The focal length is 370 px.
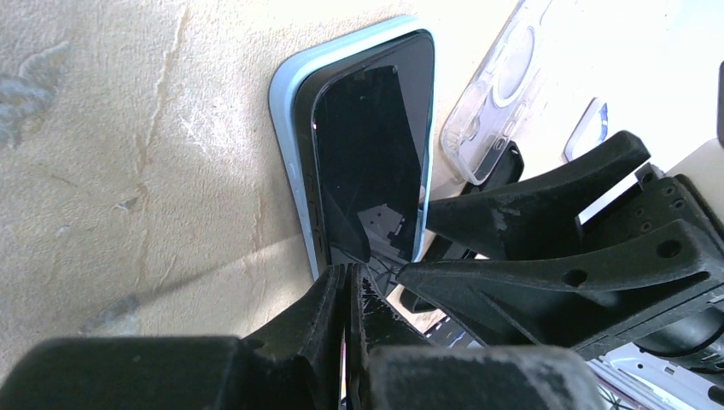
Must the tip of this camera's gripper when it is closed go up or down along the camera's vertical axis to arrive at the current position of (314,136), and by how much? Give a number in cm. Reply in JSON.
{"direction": "up", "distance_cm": 4.8}

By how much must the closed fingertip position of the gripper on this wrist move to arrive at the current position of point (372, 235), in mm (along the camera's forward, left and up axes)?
(20, -10, 13)

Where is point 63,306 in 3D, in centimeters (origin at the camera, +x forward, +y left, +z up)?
(10.1, 8.5, -2.7)

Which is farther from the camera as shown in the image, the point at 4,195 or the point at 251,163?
the point at 251,163

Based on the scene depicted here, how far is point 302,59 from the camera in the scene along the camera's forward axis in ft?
0.376

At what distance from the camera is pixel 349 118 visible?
0.414 ft

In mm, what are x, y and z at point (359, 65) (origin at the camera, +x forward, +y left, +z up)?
(122, 3, 48)

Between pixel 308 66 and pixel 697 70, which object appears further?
pixel 697 70

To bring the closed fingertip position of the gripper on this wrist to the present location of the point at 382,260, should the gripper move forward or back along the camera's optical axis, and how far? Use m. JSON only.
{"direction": "forward", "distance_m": 0.036}

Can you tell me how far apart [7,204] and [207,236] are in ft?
0.171

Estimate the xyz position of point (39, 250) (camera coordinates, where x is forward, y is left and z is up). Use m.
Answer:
(0.091, 0.082, -0.011)

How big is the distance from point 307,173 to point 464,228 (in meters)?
0.126

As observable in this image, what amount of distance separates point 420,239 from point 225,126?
136mm

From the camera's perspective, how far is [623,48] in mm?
421

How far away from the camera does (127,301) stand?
115 millimetres

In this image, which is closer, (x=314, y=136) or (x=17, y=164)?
(x=17, y=164)

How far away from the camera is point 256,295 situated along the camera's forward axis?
0.523ft

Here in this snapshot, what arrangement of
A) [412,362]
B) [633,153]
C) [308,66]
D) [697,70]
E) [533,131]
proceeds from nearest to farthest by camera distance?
[412,362] < [308,66] < [633,153] < [533,131] < [697,70]

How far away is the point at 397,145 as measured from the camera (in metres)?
0.155

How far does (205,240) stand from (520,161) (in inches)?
10.62

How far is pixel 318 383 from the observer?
6.9cm

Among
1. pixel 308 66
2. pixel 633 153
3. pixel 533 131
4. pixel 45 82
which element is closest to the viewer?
pixel 45 82

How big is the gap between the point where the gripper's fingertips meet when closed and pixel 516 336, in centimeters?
9.5

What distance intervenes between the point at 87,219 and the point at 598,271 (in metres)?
0.172

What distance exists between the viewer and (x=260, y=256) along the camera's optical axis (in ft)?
0.491

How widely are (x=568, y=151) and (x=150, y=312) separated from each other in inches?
18.42

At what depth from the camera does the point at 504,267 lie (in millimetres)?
165
